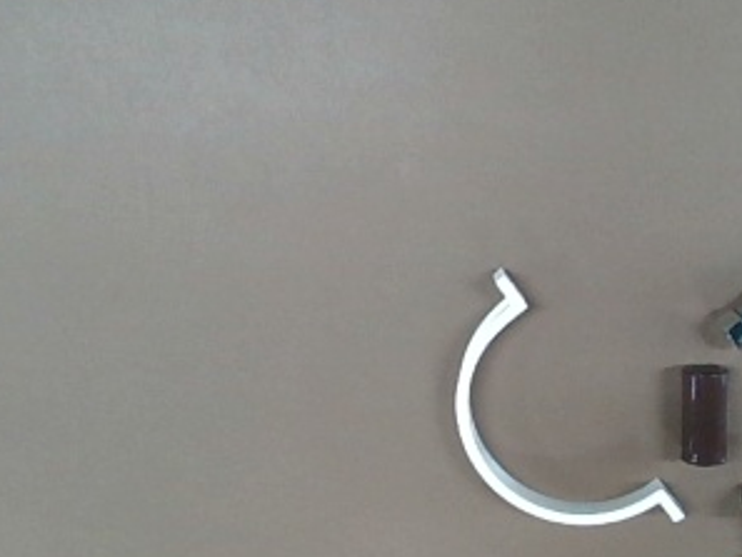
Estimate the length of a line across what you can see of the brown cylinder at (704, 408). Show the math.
True size ≈ 6.5 cm
Edge pixels: (702, 465), (706, 366)
Size in the image = √((706 - 702)² + (465 - 366)²) = 99 px
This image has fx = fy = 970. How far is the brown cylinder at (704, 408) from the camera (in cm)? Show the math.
Distance = focal length · true size / size in the image = 970 · 6.5 / 99 = 63.7 cm
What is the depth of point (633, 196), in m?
0.614
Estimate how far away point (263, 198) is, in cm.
63.2
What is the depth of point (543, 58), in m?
0.602
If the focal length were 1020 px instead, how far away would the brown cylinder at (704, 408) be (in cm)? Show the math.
Distance = focal length · true size / size in the image = 1020 · 6.5 / 99 = 67.0 cm
